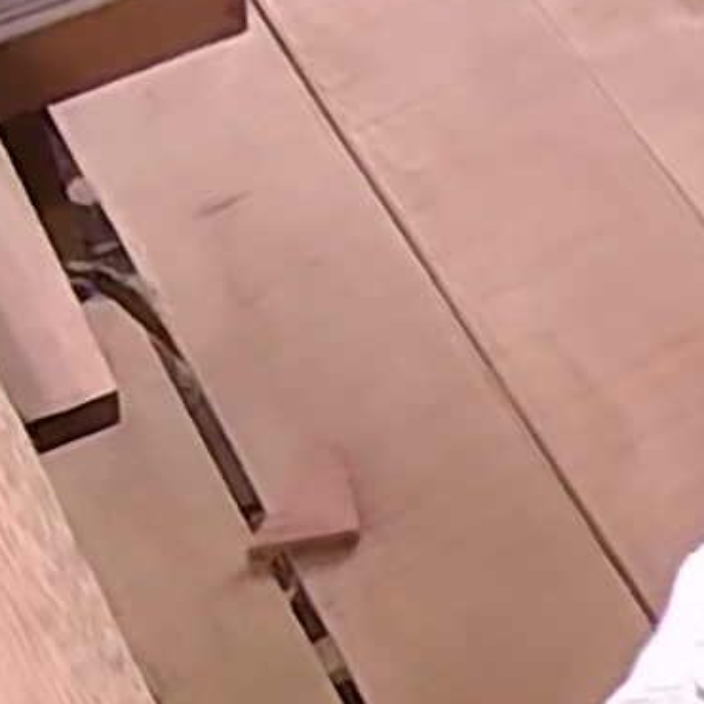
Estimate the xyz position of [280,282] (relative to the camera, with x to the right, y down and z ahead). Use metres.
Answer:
(-0.049, -0.048, 1.036)

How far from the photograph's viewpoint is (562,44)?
1159mm

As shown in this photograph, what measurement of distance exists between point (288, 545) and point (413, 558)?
7.9 centimetres

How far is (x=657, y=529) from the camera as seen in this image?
37.63 inches

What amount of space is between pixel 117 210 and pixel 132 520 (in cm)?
25.3

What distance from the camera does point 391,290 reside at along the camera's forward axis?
41.24 inches

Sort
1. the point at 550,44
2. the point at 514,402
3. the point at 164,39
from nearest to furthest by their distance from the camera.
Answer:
the point at 164,39 < the point at 514,402 < the point at 550,44

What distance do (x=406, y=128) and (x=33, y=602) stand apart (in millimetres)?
768

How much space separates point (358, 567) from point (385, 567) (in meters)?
0.017

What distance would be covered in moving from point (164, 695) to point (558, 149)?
1.636 ft

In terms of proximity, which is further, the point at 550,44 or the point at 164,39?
the point at 550,44

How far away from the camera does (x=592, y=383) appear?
102.3 cm

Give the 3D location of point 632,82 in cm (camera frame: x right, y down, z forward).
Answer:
(21.2, -20.4, 114.1)

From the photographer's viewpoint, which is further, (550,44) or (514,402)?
(550,44)

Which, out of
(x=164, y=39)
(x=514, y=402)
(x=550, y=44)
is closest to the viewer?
(x=164, y=39)

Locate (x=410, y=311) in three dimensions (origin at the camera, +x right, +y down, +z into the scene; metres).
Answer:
(0.040, -0.028, 1.040)

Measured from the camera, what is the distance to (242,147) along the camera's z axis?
1.076 meters

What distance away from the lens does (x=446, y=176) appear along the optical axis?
1103mm

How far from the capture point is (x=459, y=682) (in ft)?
2.979

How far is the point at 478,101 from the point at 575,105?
7.3cm

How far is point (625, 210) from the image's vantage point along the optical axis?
1093 mm

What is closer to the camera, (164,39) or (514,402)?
(164,39)

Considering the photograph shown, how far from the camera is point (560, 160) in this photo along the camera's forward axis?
1115 millimetres
